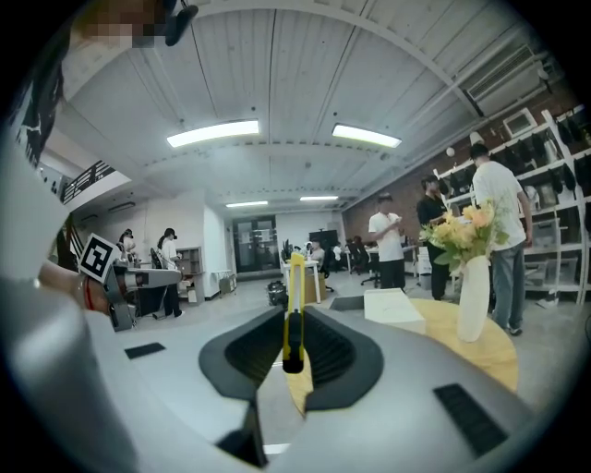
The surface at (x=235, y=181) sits 336.7 cm from the camera.
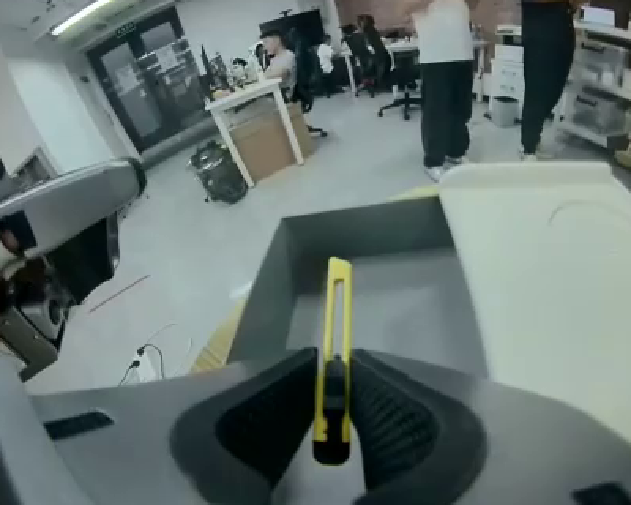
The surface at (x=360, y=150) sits 204.7 cm from the camera.
